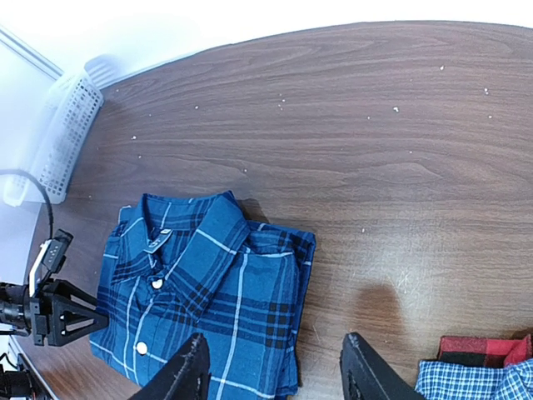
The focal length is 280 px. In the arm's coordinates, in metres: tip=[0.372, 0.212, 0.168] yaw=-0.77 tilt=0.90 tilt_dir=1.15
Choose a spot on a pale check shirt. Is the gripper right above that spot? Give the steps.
Pale check shirt: pixel (466, 383)
Going straight down, the gripper lands at: (347, 325)
Offset right in the image ≈ 0.095 m
Offset up in the image ≈ -0.056 m
Image right, in the arm's axes = (cos(yaw), sin(yaw)) = (cos(-0.77), sin(-0.77)) = (0.718, -0.696)
Image up, in the arm's axes = (-sin(yaw), cos(yaw)) = (0.696, 0.718)
Move = offset right × image right + offset up × image up = 0.095 × (0.718, -0.696) + (-0.056) × (0.696, 0.718) = (0.029, -0.106) m
Target = tip + move = (0.372, 0.212) + (0.029, -0.106) = (0.401, 0.106) m
Length of the move = √(0.029² + (-0.106)²) = 0.110 m
Lined up (within 0.02 m)? 0.110 ≥ 0.02, so no
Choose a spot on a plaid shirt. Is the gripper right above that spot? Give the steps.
Plaid shirt: pixel (208, 292)
Going straight down, the gripper lands at: (347, 325)
Offset right in the image ≈ -0.116 m
Offset up in the image ≈ 0.034 m
Image right, in the arm's axes = (cos(yaw), sin(yaw)) = (cos(-0.77), sin(-0.77)) = (0.718, -0.696)
Image up, in the arm's axes = (-sin(yaw), cos(yaw)) = (0.696, 0.718)
Move = offset right × image right + offset up × image up = -0.116 × (0.718, -0.696) + 0.034 × (0.696, 0.718) = (-0.060, 0.105) m
Target = tip + move = (0.372, 0.212) + (-0.060, 0.105) = (0.312, 0.317) m
Length of the move = √((-0.060)² + 0.105²) = 0.121 m
Lined up (within 0.02 m)? 0.121 ≥ 0.02, so no
